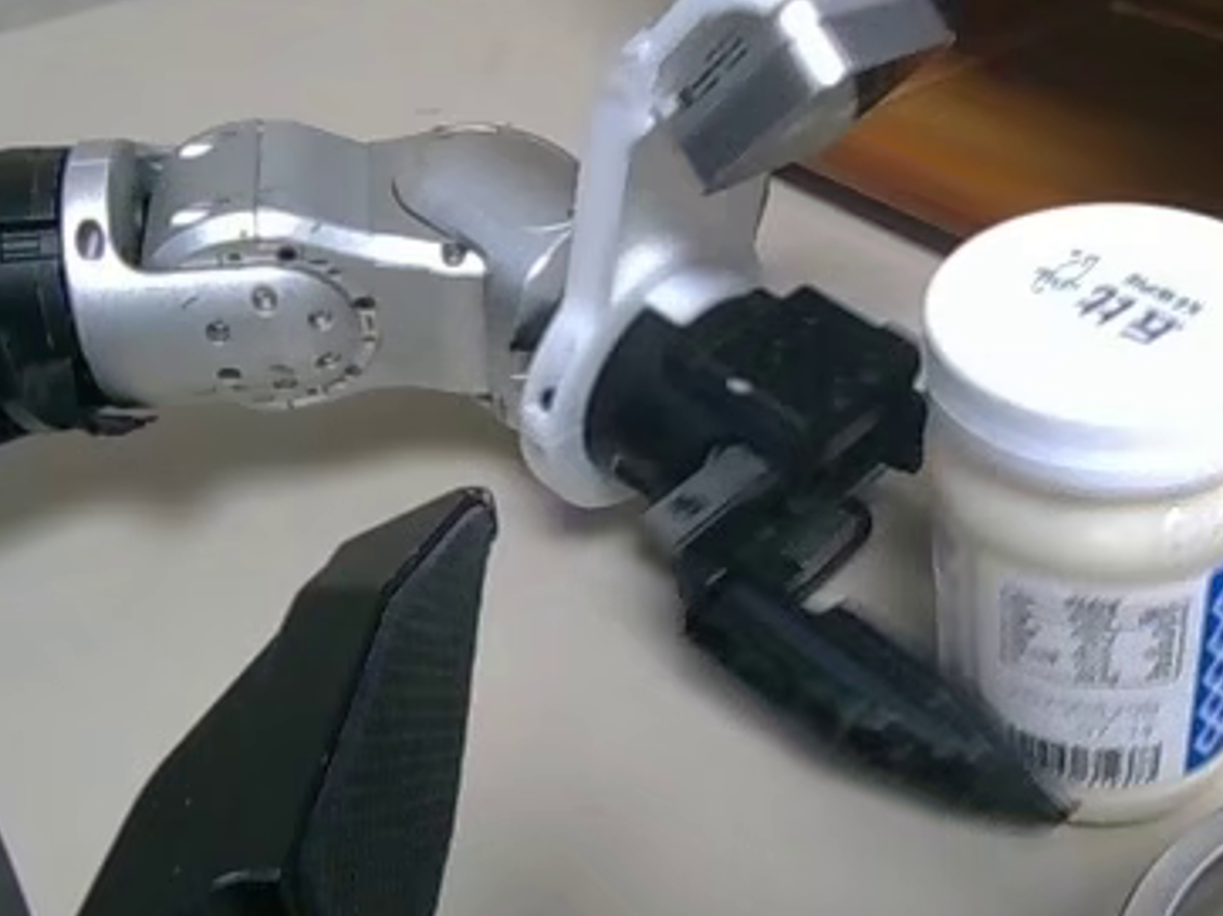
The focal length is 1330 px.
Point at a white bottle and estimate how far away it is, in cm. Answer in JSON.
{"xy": [1113, 343], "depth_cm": 18.6}
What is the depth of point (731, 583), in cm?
22.5
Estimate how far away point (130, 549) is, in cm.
30.8
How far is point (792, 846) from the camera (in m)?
0.222
